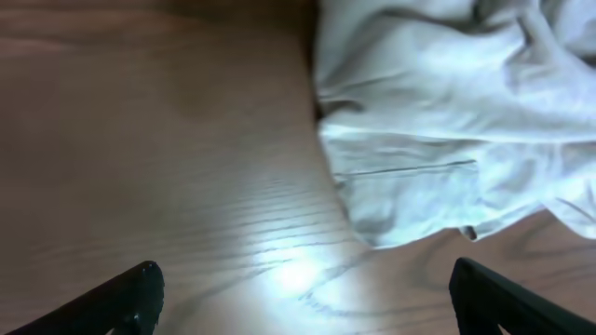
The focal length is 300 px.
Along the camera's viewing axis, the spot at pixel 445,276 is 0.264 meters out.
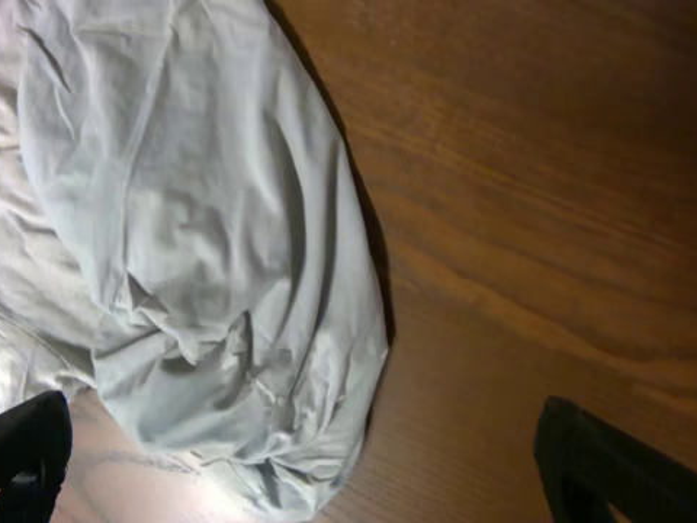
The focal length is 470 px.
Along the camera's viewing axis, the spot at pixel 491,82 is 0.297 meters out.
